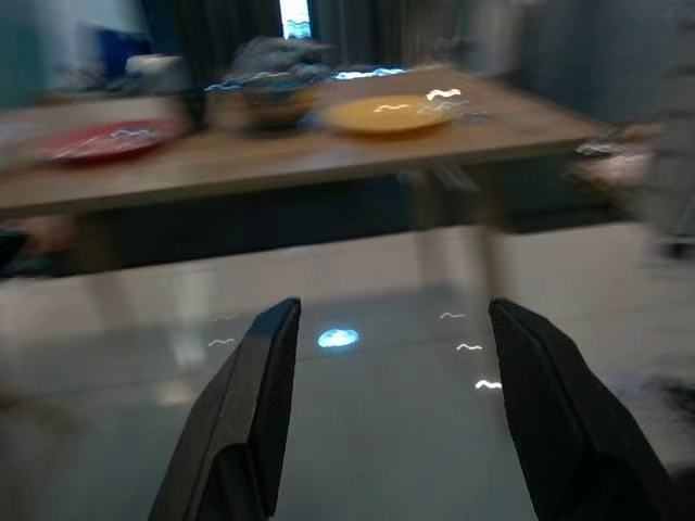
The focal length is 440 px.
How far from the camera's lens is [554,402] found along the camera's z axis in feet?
0.246

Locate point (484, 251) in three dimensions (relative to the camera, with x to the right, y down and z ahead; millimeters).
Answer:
(242, -5, 786)

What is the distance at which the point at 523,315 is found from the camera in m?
0.098

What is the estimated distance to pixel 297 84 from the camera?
2.350 ft

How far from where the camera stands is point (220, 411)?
0.233ft

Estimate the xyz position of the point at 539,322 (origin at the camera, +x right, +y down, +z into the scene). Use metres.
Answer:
(0.041, 0.015, 0.095)

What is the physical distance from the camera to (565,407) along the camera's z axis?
0.239 feet

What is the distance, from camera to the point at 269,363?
0.264 ft

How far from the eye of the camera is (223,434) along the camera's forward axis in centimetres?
6.9

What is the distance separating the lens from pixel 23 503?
2.835ft

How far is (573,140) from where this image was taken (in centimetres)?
56.5
